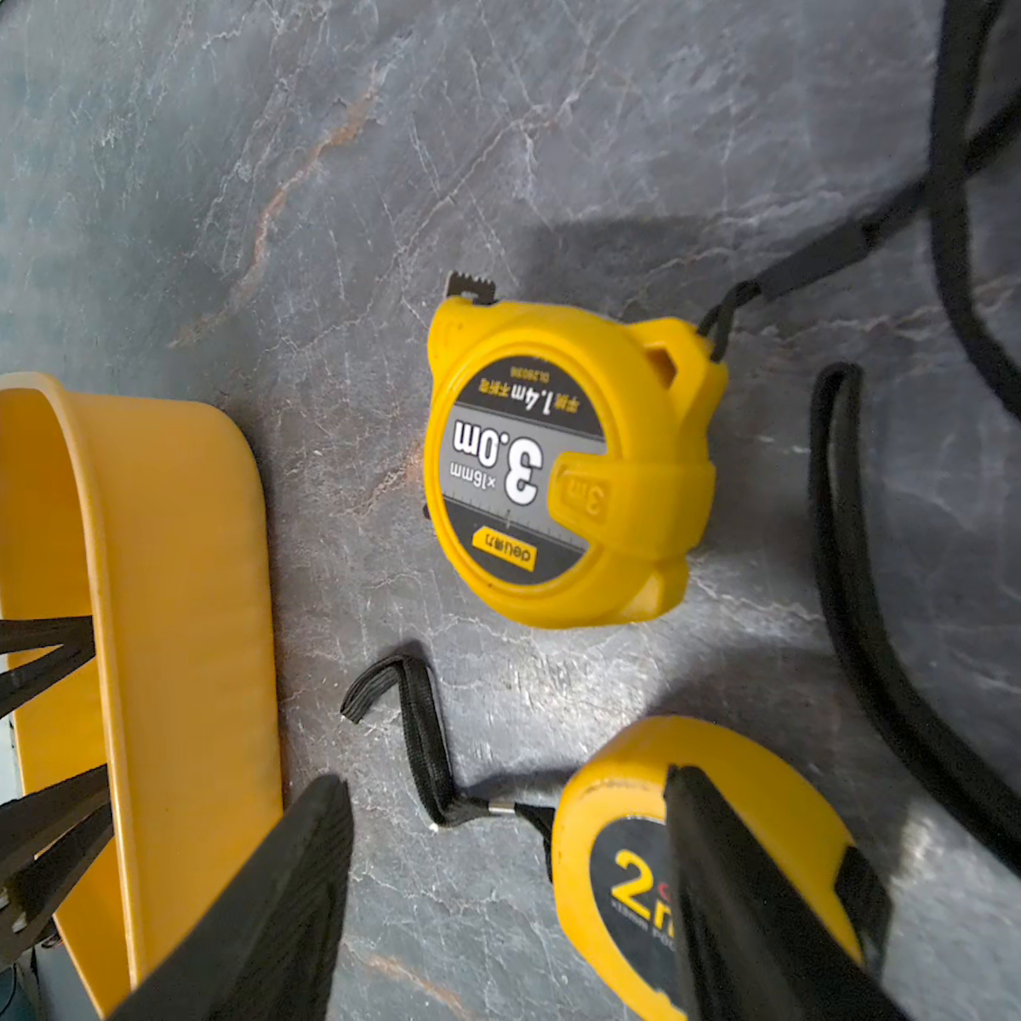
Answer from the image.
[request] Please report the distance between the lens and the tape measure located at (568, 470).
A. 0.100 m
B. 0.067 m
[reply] A
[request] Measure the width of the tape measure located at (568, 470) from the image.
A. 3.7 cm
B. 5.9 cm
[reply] B
